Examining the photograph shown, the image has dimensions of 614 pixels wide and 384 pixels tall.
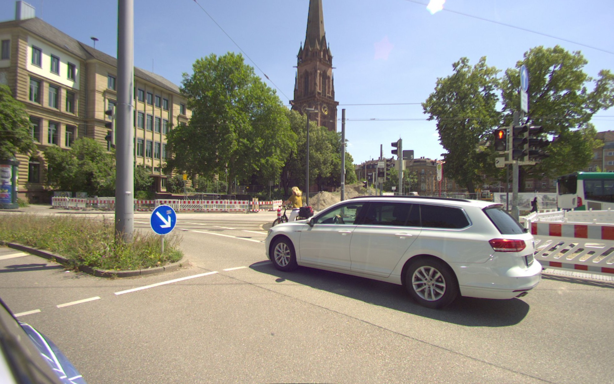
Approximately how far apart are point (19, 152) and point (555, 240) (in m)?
44.1

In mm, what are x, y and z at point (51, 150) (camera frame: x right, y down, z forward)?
(-29446, -4594, 37531)

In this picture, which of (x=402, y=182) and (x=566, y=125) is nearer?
(x=402, y=182)

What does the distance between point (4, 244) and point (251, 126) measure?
118 ft

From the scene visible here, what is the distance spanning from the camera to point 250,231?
1394cm

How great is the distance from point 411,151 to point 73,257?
10.3 metres

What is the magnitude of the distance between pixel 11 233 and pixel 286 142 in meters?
37.2

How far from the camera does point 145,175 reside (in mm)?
37623

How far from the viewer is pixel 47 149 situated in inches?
1478

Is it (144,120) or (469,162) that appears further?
(144,120)

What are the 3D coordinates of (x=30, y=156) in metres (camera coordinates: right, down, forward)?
(-31.56, -3.82, 37.02)

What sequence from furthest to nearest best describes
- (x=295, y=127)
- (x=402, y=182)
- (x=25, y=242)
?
(x=295, y=127) → (x=402, y=182) → (x=25, y=242)

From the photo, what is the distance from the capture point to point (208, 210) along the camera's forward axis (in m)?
29.3

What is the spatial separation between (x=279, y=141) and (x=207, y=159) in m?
9.96

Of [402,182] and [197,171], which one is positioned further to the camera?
[197,171]

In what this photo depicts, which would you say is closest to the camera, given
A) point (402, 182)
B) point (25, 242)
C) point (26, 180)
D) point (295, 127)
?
point (25, 242)

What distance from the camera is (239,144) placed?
4039 cm

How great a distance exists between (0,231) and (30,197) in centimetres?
3564

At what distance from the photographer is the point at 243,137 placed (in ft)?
137

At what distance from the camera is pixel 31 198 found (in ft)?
122

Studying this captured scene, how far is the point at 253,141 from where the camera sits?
42.1 meters

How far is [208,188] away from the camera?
208 feet

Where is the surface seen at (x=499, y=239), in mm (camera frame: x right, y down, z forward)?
(2298, 544, 3711)
